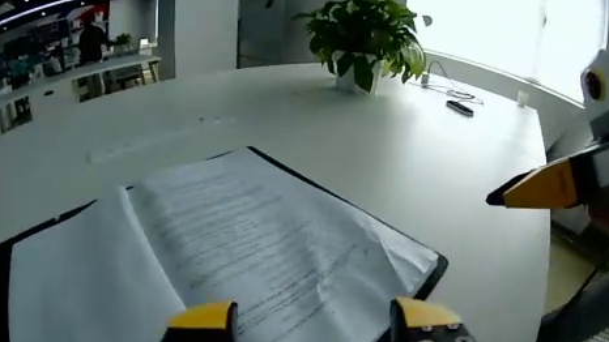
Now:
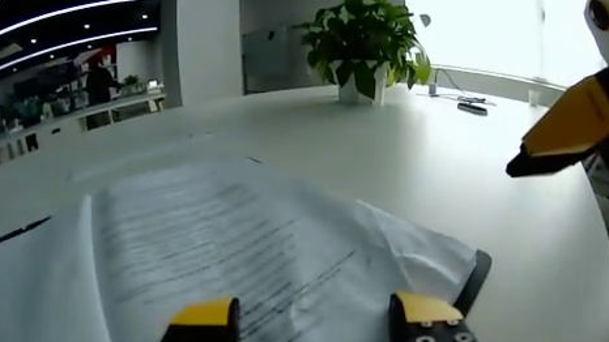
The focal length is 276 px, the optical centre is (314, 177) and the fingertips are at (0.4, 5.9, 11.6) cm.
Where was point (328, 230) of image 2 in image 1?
[335, 228]
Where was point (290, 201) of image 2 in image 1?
[305, 204]
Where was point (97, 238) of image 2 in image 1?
[149, 235]
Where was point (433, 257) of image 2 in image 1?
[410, 254]
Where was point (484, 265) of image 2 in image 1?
[442, 266]
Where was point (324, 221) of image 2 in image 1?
[332, 222]
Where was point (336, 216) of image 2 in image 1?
[341, 217]
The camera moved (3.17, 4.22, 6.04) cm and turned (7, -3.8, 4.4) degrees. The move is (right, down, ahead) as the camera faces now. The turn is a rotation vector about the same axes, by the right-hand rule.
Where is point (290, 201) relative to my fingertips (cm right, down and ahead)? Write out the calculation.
Match in image 1: (305, 204)
Lens distortion: small
Without the rotation = (305, 204) rotated by (-7, 3.8, -4.4) degrees = (327, 239)
Parallax in y = 239 - 201 = 38 px
Pixels from centre = 239 - 177 = 62 px
Depth = (focal length * move down - pixels from centre * move ahead) / parallax = (276 * 4.22 - 62 * 6.04) / 38 = (1164.72 - 374.48) / 38 = 790.24 / 38 = 20.8 cm
Right of the camera = (x - centre x) * depth / focal length = (290 - 314) * 20.8 / 276 = -1.8 cm
Down from the camera = (y - centre y) * depth / focal length = (201 - 177) * 20.8 / 276 = 1.8 cm
From the fingertips = (right, down, depth) - fingertips = (-1.8, 1.8, 20.8) - (0.4, 5.9, 11.6) = (-2.2, -4.1, 9.2) cm
Between the fingers? no
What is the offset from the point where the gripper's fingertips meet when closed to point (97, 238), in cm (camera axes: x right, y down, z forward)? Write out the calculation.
Match in image 1: (149, 235)
Lens distortion: too large to triangulate
Depth: about 15.6 cm
Right of the camera: about -16.4 cm
Down from the camera: about 4.6 cm
From the fingertips = (right, down, depth) - fingertips = (-16.4, 4.6, 15.6) - (0.4, 5.9, 11.6) = (-16.8, -1.3, 4.0) cm
Between the fingers? no
